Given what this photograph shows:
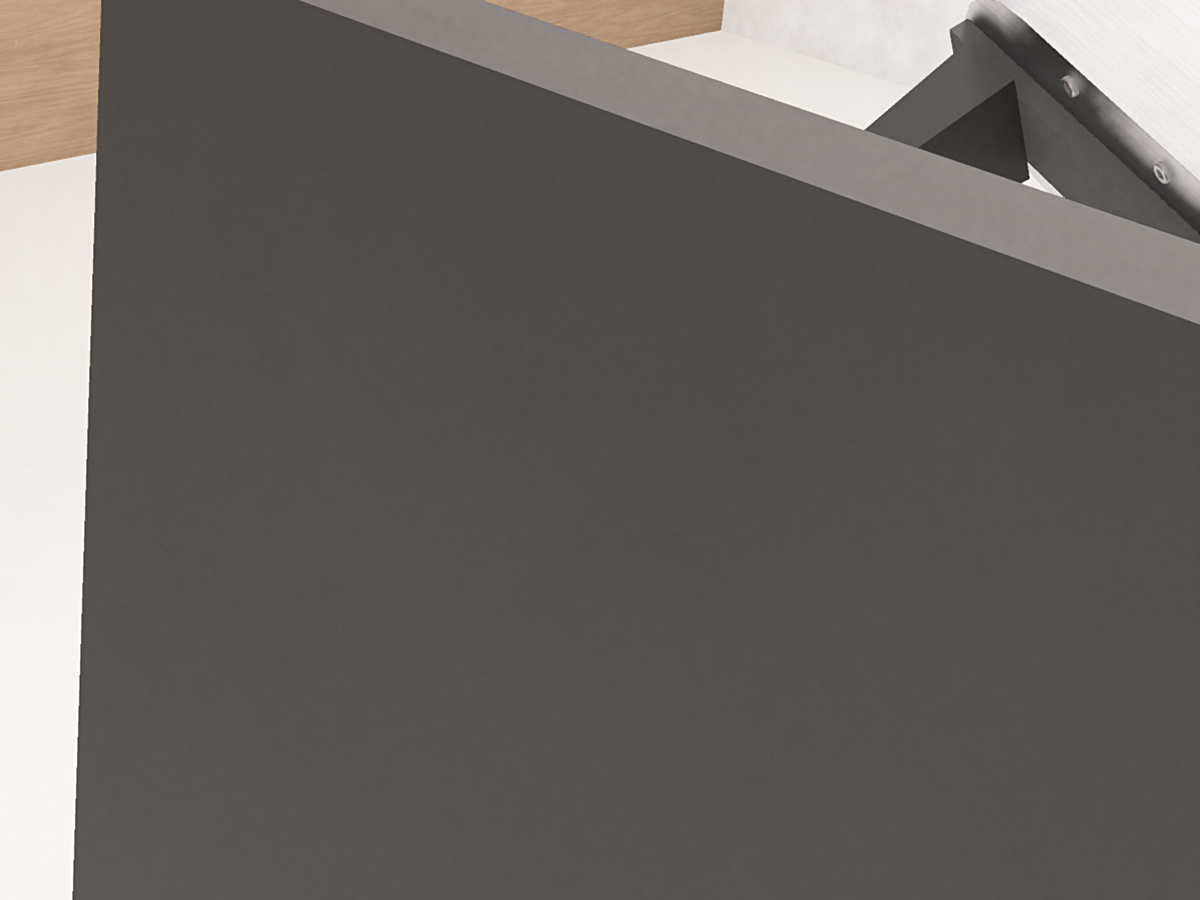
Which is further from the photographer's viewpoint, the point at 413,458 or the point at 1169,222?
the point at 1169,222

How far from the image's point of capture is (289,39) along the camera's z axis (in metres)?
0.330

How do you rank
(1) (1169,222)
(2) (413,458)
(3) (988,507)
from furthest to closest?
1. (1) (1169,222)
2. (2) (413,458)
3. (3) (988,507)

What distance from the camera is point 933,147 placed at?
65.6cm

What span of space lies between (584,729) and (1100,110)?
35.2cm

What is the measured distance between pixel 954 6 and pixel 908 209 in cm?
406.3

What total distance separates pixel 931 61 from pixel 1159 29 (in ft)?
12.210

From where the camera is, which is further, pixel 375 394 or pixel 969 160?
pixel 969 160

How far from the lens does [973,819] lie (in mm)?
283

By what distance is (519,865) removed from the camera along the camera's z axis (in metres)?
0.332

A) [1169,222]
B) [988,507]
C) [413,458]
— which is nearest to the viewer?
[988,507]

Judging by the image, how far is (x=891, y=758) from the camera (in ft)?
0.946

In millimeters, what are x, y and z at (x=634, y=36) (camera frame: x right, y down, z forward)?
(52, -625, 4398)

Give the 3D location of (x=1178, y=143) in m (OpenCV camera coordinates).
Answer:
(0.122, -0.065, 0.616)

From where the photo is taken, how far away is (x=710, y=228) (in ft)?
0.953

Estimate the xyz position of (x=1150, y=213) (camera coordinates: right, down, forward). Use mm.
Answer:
(119, -51, 630)

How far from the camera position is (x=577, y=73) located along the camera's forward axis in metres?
0.310

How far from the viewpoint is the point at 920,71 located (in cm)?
432.6

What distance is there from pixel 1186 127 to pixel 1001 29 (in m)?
0.062

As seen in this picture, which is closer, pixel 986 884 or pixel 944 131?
pixel 986 884

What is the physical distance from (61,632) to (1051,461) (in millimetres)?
2217

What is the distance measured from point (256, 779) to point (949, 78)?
0.345 metres

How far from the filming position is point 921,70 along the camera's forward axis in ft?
14.189
